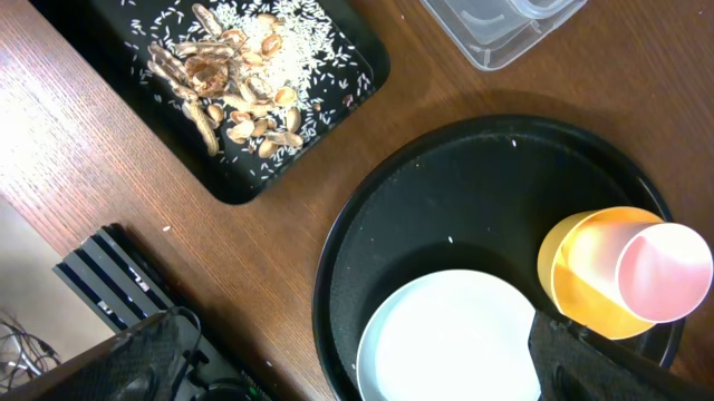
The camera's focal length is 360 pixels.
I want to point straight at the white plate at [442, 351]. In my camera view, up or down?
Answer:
I'd say down.
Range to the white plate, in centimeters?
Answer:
Looks like 36.6 cm.
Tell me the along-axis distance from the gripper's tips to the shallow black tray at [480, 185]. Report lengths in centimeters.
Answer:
Still 25.2 cm.
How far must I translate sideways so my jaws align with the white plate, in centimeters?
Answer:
Roughly 8.6 cm to the right.
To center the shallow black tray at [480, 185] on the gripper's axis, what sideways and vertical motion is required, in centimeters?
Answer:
Go 11.8 cm to the right and 6.8 cm down.
